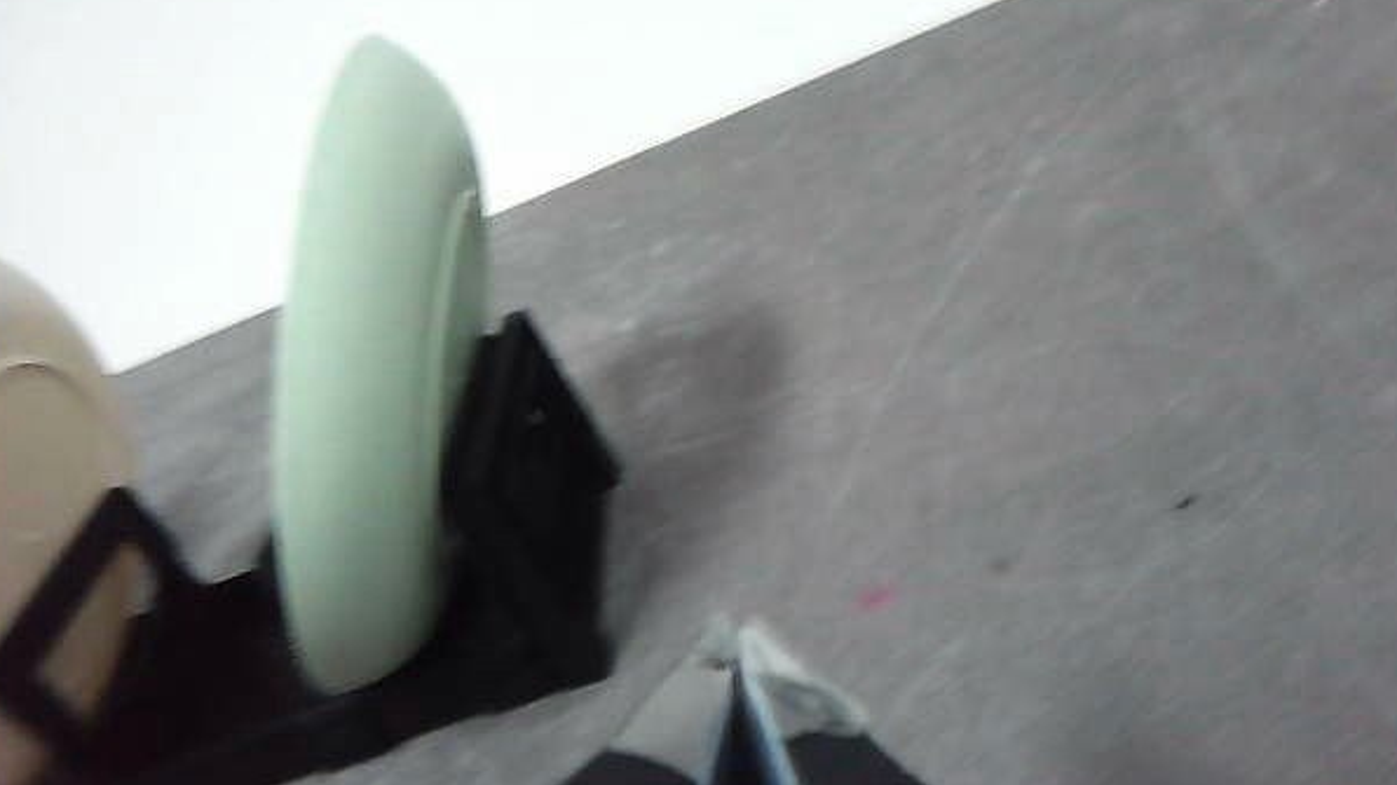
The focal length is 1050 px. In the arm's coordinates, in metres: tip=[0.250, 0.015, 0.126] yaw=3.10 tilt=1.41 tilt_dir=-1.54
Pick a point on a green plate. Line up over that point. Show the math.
Green plate: pixel (369, 359)
Going straight down, the gripper lands: below the image
Error right in the image ~ -0.087 m
Error up in the image ~ 0.121 m
Image right, in the arm's axes = (cos(yaw), sin(yaw)) = (cos(3.10), sin(3.10)) = (-0.999, 0.042)
Image up, in the arm's axes = (-sin(yaw), cos(yaw)) = (-0.042, -0.999)
Move = error right * image right + error up * image up = -0.087 * (-0.999, 0.042) + 0.121 * (-0.042, -0.999) = (0.082, -0.125) m
Goal = tip + move = (0.250, 0.015) + (0.082, -0.125) = (0.332, -0.110) m
Distance to move = sqrt(0.082**2 + (-0.125)**2) = 0.149 m
Lined up before moving (within 0.02 m)? 0.149 >= 0.02, so no
